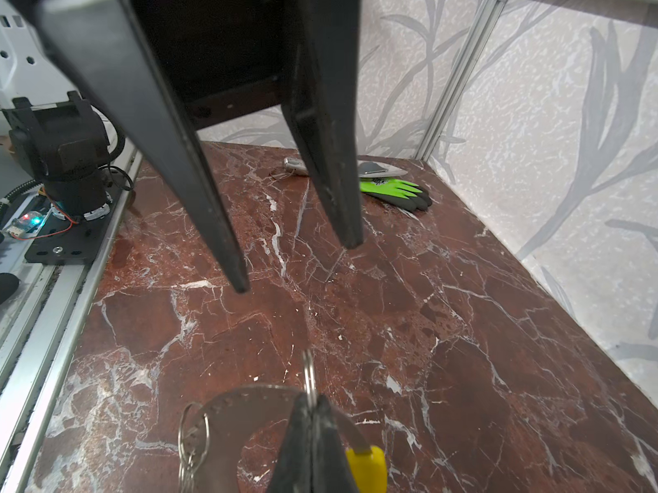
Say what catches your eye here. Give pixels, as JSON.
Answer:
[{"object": "keyring", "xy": [239, 395]}, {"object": "small split ring", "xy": [310, 371]}]

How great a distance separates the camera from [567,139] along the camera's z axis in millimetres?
541

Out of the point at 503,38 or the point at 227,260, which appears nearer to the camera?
the point at 227,260

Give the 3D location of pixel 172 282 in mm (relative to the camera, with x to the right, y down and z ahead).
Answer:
(-203, 44, 345)

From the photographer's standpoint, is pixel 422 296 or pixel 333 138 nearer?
pixel 333 138

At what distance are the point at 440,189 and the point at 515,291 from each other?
0.974 ft

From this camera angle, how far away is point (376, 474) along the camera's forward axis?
0.361 feet

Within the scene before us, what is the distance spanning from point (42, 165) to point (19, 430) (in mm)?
247

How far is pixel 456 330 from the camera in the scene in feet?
1.356

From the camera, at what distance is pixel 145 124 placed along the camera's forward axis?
0.217ft

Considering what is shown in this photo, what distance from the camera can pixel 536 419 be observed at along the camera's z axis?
350mm

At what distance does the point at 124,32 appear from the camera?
0.202 ft

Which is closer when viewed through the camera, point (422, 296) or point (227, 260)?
point (227, 260)

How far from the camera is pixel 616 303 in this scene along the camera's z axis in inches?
18.96

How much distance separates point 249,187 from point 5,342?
1.248 ft

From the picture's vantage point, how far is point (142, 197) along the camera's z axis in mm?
438

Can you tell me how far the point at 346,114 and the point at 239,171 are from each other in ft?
1.728

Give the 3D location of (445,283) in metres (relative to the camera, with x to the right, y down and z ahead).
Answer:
(0.192, 0.058, 0.480)
